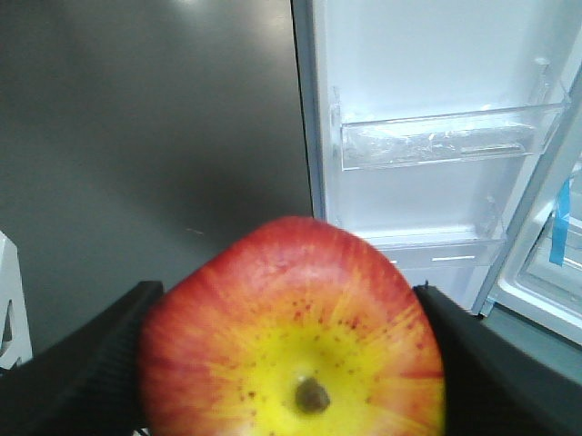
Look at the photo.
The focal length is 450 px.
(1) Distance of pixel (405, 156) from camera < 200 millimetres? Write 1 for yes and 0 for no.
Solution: 0
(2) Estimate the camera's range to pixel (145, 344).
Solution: 92 millimetres.
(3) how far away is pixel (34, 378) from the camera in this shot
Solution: 74 millimetres.
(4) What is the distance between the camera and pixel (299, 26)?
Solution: 528 millimetres.
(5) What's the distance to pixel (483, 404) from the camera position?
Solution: 78 millimetres.
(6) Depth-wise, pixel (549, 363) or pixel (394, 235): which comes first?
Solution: Pixel (394, 235).
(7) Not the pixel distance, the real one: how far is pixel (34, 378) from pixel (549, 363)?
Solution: 1238 millimetres.
